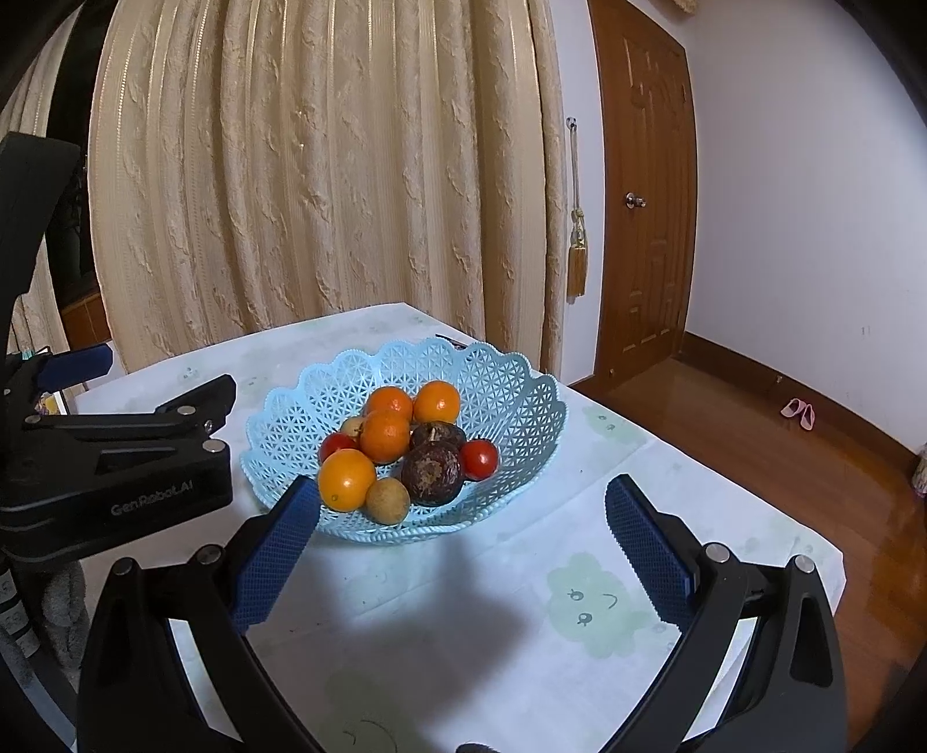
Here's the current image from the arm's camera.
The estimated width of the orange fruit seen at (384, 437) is 3.5 cm.
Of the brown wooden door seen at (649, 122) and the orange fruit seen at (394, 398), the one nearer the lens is the orange fruit.
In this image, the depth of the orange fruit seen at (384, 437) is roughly 23.8 cm.
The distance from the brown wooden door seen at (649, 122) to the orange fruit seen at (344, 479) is 193.7 cm.
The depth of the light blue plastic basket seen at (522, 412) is 26.4 cm.
